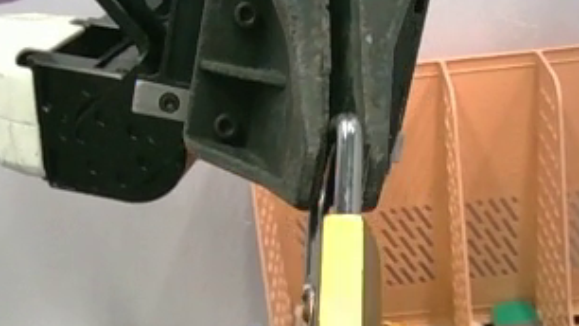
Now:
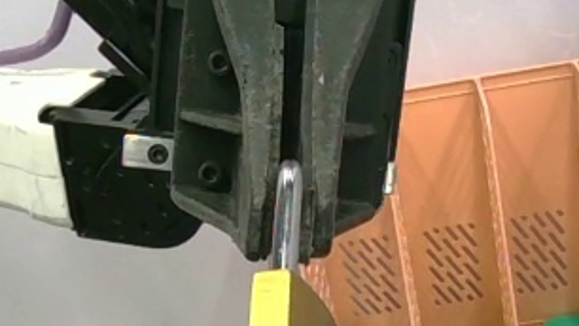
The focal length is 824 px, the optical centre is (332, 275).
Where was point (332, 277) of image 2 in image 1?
[286, 252]
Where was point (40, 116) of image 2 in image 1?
[18, 60]
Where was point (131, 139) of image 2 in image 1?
[143, 85]
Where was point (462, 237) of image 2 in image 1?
[418, 219]
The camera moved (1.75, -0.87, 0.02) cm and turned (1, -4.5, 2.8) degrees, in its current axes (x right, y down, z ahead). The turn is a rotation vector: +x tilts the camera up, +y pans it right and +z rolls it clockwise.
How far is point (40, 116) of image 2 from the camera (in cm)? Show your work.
Same point in image 1: (18, 60)
Lens distortion: small
Without the rotation = (18, 60) rotated by (-1, 4.5, -2.8) degrees = (82, 94)
Disparity in x = 82 - 40 = 42 px
Pixels from centre = 82 - 332 = -250 px
Depth = (focal length * move right - pixels from centre * move ahead) / disparity = (824 * 1.75 - (-250) * 0.02) / 42 = (1442 - (-5)) / 42 = 1447 / 42 = 34.5 cm
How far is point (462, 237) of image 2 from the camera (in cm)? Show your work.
Same point in image 1: (418, 219)
Lens distortion: small
Without the rotation = (418, 219) rotated by (-1, 4.5, -2.8) degrees = (481, 227)
Disparity in x = 481 - 462 = 19 px
Pixels from centre = 481 - 332 = 149 px
Depth = (focal length * move right - pixels from centre * move ahead) / disparity = (824 * 1.75 - 149 * 0.02) / 19 = (1442 - 2.98) / 19 = 1439.02 / 19 = 75.7 cm
